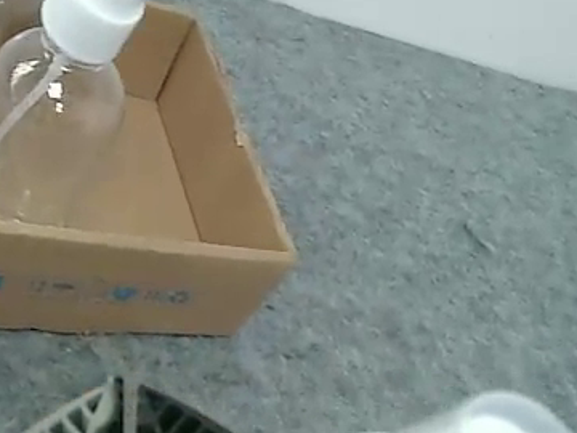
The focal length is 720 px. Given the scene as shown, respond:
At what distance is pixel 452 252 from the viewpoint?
0.427 meters

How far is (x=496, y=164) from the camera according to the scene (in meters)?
0.518

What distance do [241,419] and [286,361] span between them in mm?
40

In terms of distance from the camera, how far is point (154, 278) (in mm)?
260

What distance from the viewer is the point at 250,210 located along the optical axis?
305 mm

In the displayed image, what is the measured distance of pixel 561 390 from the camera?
39.8 centimetres

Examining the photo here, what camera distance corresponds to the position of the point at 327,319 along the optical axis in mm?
343

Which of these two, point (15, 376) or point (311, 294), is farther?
point (311, 294)

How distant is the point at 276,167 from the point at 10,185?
0.591 ft

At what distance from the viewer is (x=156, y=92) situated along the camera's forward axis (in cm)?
37.8

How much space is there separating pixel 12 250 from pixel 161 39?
0.539 feet

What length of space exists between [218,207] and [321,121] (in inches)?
5.94

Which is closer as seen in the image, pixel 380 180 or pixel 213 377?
pixel 213 377

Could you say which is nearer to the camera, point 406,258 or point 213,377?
point 213,377

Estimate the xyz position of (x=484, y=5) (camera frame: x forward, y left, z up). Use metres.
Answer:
(0.604, -0.150, 0.161)

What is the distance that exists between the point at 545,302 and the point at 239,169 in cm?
22.2

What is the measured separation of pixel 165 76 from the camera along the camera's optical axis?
1.218 feet

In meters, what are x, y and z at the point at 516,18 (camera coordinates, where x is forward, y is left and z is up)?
(0.623, -0.179, 0.155)

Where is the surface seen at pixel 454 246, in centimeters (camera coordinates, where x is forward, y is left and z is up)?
(43.3, -9.5, -1.8)

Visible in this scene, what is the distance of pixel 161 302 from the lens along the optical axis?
10.74 inches

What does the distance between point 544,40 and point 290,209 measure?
0.366 metres
